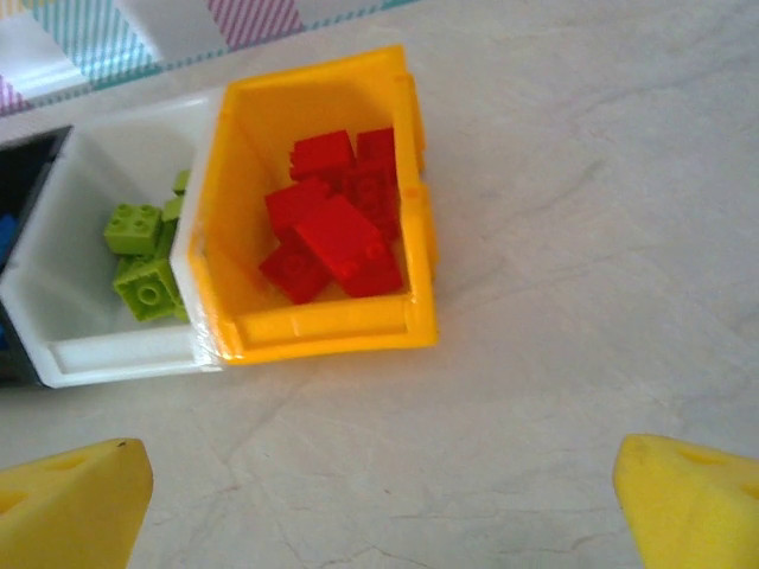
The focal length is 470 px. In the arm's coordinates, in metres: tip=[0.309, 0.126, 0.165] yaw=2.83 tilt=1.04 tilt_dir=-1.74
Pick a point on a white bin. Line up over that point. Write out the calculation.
White bin: at (107, 356)
Going straight down, the gripper lands at: (457, 529)
Offset right in the picture ≈ -0.190 m
Offset up in the picture ≈ 0.091 m
Picture right, in the arm's axes = (cos(yaw), sin(yaw)) = (cos(2.83), sin(2.83)) = (-0.952, 0.307)
Picture up, in the arm's axes = (-sin(yaw), cos(yaw)) = (-0.307, -0.952)
Move = offset right · picture right + offset up · picture up = -0.190 · (-0.952, 0.307) + 0.091 · (-0.307, -0.952) = (0.153, -0.145) m
Goal = tip + move = (0.309, 0.126) + (0.153, -0.145) = (0.462, -0.019) m
Length of the move = √(0.153² + (-0.145)²) = 0.211 m
Lined up already (within 0.02 m)? 0.211 ≥ 0.02, so no
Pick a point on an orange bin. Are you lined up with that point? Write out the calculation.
Orange bin: at (320, 327)
Going straight down, the gripper lands at: (457, 529)
Offset right in the picture ≈ -0.059 m
Offset up in the picture ≈ 0.095 m
Picture right, in the arm's axes = (cos(yaw), sin(yaw)) = (cos(2.83), sin(2.83)) = (-0.952, 0.307)
Picture up, in the arm's axes = (-sin(yaw), cos(yaw)) = (-0.307, -0.952)
Move = offset right · picture right + offset up · picture up = -0.059 · (-0.952, 0.307) + 0.095 · (-0.307, -0.952) = (0.027, -0.109) m
Goal = tip + move = (0.309, 0.126) + (0.027, -0.109) = (0.336, 0.017) m
Length of the move = √(0.027² + (-0.109)²) = 0.112 m
Lined up (within 0.02 m)? 0.112 ≥ 0.02, so no
